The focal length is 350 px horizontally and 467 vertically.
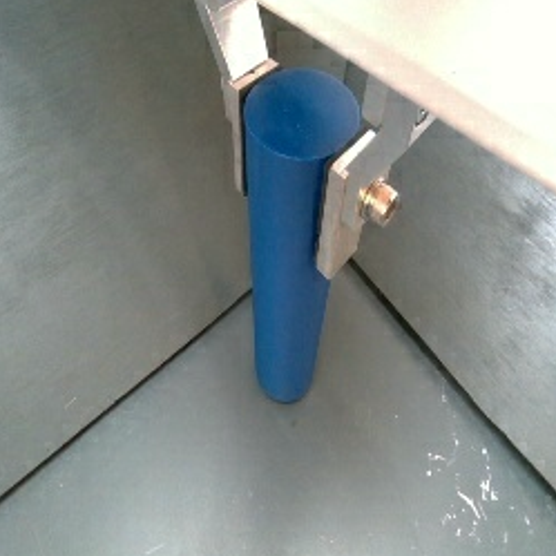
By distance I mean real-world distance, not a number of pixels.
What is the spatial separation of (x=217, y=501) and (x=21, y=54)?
0.714ft

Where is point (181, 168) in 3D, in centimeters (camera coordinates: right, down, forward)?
(-6.4, -5.5, 23.3)

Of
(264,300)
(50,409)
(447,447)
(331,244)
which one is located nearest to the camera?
(331,244)

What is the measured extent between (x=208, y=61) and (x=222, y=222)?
3.21 inches

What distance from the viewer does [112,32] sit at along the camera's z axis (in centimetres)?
20.5

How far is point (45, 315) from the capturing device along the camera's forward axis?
199 mm

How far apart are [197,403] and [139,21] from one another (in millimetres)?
185

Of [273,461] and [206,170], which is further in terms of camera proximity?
[206,170]

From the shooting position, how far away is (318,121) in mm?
132

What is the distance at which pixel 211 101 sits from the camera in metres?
0.239

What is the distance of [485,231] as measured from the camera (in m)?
0.237

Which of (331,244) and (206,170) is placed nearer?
(331,244)

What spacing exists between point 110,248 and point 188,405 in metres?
0.091

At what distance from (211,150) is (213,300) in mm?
79

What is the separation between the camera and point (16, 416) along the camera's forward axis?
0.643 feet

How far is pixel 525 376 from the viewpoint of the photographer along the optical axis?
22.0 cm

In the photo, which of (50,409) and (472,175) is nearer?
(50,409)

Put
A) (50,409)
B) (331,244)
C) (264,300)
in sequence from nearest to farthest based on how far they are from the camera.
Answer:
(331,244) < (264,300) < (50,409)

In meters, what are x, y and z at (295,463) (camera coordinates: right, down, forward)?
(0.011, 0.088, 0.220)

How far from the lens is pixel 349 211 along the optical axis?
12.6cm

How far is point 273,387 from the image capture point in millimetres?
225

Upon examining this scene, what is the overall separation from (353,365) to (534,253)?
126 mm

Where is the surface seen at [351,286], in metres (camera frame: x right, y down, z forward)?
(0.059, 0.005, 0.284)
